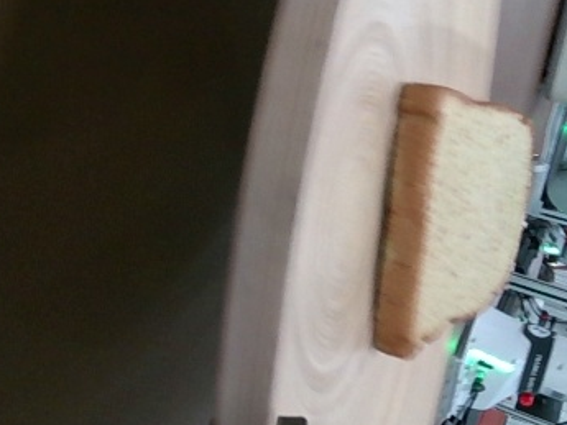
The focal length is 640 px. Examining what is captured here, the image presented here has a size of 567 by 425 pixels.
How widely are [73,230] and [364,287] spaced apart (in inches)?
4.10

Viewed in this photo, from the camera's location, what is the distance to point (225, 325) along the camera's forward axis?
11.0 centimetres

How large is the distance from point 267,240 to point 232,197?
0.140 metres

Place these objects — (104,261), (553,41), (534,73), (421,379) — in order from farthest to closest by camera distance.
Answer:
(553,41)
(534,73)
(421,379)
(104,261)

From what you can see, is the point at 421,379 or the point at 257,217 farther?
the point at 421,379

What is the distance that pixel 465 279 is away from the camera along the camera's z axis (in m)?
0.274

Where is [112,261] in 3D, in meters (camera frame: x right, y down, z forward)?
(-0.051, 0.015, 0.191)

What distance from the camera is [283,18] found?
0.109m

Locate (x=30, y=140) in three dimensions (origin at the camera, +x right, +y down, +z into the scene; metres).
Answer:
(-0.060, -0.017, 0.151)

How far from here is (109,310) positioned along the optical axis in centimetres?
19.6

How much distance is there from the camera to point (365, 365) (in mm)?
243

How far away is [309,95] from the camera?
0.341ft

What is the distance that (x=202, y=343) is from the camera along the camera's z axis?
0.835 ft

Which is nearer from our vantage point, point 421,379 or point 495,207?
point 495,207

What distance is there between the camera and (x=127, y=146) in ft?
0.598

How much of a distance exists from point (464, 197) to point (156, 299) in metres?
0.128

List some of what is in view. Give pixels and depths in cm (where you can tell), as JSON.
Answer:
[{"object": "plate", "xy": [327, 109]}, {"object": "bread", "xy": [449, 217], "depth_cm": 25.0}]
